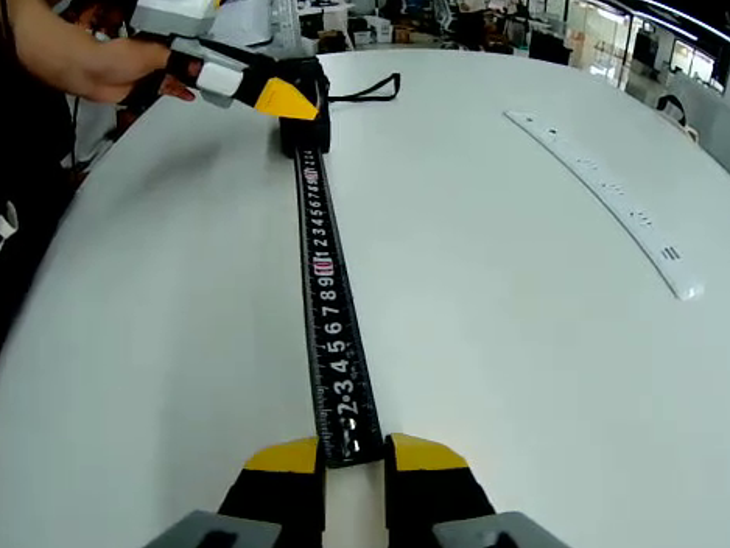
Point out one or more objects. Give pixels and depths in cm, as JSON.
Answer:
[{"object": "blade", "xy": [321, 287], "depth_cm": 16.6}]

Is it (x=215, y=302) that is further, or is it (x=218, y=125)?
(x=218, y=125)

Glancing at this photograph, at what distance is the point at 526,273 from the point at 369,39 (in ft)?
16.953

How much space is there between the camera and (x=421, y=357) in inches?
5.85

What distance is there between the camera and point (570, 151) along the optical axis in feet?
0.940

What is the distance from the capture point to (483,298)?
0.554 ft

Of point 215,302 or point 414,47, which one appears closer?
point 215,302

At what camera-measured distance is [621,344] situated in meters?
0.142

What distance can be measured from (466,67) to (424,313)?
56.2cm

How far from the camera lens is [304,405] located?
134 mm

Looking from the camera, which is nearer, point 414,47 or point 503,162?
point 503,162

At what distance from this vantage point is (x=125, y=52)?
16.0cm

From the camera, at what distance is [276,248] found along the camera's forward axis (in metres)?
0.200

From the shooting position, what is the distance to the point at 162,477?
0.108m

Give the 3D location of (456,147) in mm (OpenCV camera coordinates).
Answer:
(85, -118, 282)

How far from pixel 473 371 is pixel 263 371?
99 mm

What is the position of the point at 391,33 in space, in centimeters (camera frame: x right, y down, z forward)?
(41.0, -361.5, 396.8)

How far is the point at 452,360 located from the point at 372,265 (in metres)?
0.071
